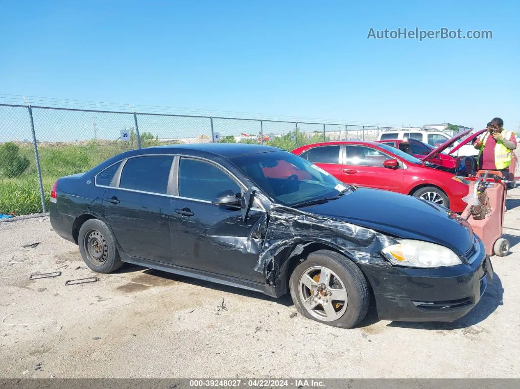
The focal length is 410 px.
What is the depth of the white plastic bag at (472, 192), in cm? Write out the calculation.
Edge pixels: (471, 181), (471, 205)
True span ≈ 30.7 cm
Span in pixels = 205 - 181 = 24 px
Depth = focal length × true span / span in pixels = 410 × 30.7 / 24 = 524.5 cm
